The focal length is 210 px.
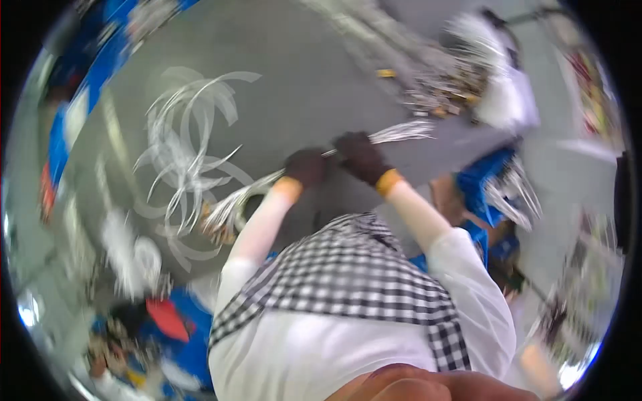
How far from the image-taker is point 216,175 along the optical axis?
561 millimetres

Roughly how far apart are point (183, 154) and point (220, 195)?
263mm

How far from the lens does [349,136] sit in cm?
52.6

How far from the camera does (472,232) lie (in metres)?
1.215

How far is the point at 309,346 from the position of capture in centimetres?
17.1

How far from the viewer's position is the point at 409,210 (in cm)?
38.9

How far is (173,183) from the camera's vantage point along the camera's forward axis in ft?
1.765

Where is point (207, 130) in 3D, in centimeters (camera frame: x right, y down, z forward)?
(-32.1, -20.9, 50.8)

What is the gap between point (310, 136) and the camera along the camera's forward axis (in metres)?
0.558

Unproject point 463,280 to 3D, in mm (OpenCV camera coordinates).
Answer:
(204, 110, 219)

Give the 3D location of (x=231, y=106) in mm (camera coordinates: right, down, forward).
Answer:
(-244, -271, 500)

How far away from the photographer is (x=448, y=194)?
138.3 cm

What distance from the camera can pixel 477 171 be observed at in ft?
3.461
